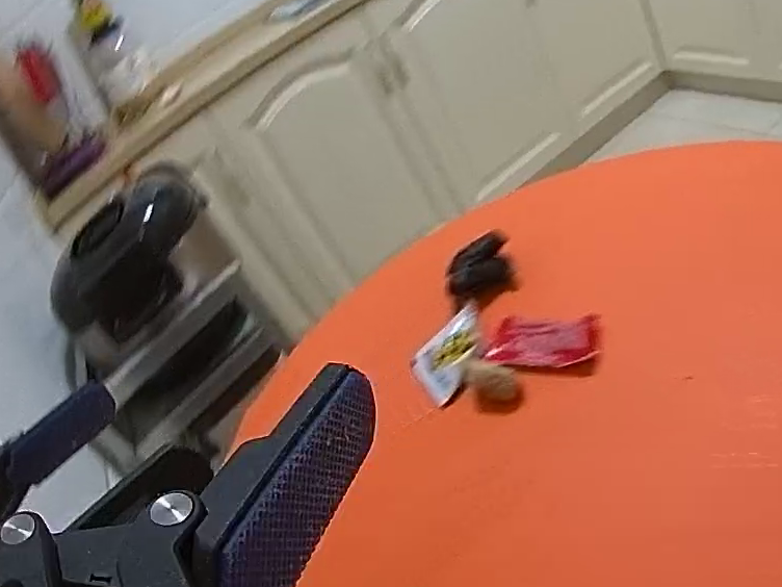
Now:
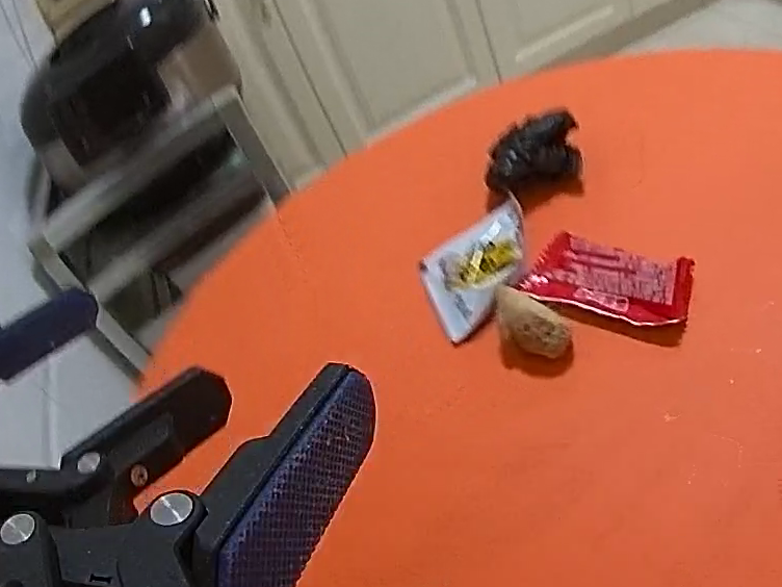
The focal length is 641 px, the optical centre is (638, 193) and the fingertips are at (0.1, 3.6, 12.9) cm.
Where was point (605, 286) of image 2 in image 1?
[540, 345]
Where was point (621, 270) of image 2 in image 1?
[550, 332]
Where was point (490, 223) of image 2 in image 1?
[456, 320]
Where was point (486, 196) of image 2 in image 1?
[452, 302]
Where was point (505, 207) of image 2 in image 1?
[467, 307]
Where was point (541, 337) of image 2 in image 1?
[499, 388]
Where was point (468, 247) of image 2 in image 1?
[442, 339]
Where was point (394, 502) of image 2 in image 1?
[389, 529]
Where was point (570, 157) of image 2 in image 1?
[506, 264]
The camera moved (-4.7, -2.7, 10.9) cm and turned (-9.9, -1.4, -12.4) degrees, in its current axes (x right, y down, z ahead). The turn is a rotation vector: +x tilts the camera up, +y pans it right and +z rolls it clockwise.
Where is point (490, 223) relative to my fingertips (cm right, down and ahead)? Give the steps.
In image 1: (456, 320)
Lens distortion: too large to triangulate
Depth ≈ 29.7 cm
Right of the camera = (x − centre x) × depth ÷ focal length = (490 − 638) × 29.7 ÷ 641 = -6.9 cm
Down from the camera = (y − centre y) × depth ÷ focal length = (223 − 193) × 29.7 ÷ 641 = 1.4 cm
From the fingertips = (right, down, depth) − fingertips = (-6.9, 1.4, 29.7) − (0.1, 3.6, 12.9) = (-7.0, -2.2, 16.8) cm
Between the fingers? no
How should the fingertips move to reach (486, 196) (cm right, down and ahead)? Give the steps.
In image 1: (452, 302)
Lens distortion: too large to triangulate
Depth ≈ 33.2 cm
Right of the camera = (x − centre x) × depth ÷ focal length = (486 − 638) × 33.2 ÷ 641 = -7.9 cm
Down from the camera = (y − centre y) × depth ÷ focal length = (196 − 193) × 33.2 ÷ 641 = 0.2 cm
From the fingertips = (right, down, depth) − fingertips = (-7.9, 0.2, 33.2) − (0.1, 3.6, 12.9) = (-8.0, -3.4, 20.3) cm
Between the fingers? no
